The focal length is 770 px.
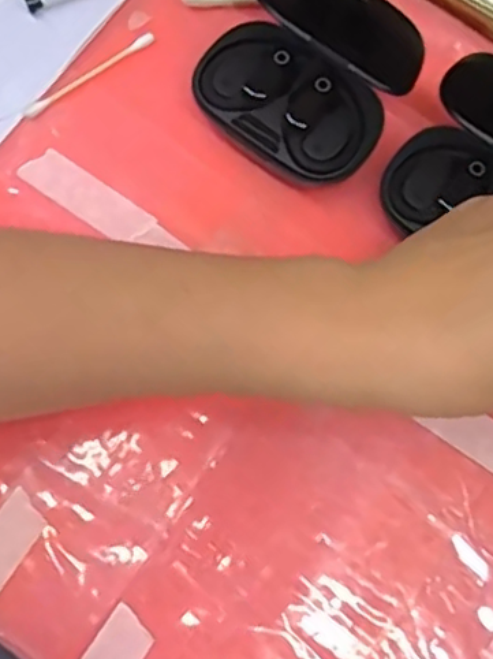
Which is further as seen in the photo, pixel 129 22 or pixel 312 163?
pixel 129 22

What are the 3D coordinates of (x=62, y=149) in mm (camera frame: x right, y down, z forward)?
(-86, -84, 358)

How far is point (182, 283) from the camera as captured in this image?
258mm

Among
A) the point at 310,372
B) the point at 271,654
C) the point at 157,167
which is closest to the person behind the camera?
the point at 310,372

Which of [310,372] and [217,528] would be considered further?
[217,528]

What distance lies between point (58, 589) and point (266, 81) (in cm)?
22.7

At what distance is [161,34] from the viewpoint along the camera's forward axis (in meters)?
0.368

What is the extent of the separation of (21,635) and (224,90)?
237 mm

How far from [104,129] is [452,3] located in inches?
7.29

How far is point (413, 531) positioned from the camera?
12.58 inches

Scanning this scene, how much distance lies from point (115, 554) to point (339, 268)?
14.7cm

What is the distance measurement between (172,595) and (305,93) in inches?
8.53

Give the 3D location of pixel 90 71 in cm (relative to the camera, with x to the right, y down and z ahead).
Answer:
(-7.5, -12.4, 36.4)

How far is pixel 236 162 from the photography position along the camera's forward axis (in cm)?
35.6

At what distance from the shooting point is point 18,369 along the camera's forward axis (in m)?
0.256

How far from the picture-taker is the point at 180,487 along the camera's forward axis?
325 mm

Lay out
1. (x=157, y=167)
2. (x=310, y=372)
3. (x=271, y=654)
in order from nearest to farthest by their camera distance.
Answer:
(x=310, y=372)
(x=271, y=654)
(x=157, y=167)

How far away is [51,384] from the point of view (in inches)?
10.24

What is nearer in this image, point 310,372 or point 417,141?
point 310,372

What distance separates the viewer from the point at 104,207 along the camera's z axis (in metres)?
0.349

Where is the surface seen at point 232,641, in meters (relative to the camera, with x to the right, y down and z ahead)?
(-0.005, 0.120, 0.309)

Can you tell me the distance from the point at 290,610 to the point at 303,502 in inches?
1.62

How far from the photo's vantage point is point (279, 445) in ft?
1.076
